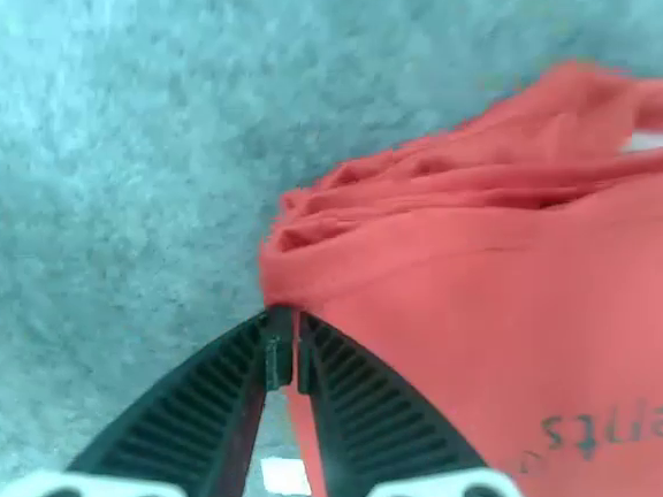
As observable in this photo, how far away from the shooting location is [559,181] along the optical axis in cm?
13.8

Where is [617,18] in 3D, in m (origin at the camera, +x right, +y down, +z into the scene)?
(0.071, -0.057, 0.128)

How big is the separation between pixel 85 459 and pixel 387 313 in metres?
0.094

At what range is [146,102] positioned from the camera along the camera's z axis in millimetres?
140

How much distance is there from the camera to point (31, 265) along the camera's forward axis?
0.164 m

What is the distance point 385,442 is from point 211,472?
28mm

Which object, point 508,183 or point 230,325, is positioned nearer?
point 508,183

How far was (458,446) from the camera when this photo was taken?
0.086 meters

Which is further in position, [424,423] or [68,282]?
[68,282]

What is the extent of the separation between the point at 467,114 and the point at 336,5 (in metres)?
0.044

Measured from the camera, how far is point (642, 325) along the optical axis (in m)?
0.158

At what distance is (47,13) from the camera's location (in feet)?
0.423

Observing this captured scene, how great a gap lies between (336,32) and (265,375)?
8.6 centimetres

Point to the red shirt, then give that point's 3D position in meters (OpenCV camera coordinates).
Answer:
(503, 308), at (0.052, 0.018, 0.158)

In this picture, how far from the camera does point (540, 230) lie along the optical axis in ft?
0.477

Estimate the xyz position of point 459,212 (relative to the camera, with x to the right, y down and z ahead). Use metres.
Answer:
(0.035, -0.010, 0.142)

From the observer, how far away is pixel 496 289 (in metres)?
0.155

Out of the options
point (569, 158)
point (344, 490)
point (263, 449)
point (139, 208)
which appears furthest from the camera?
point (263, 449)
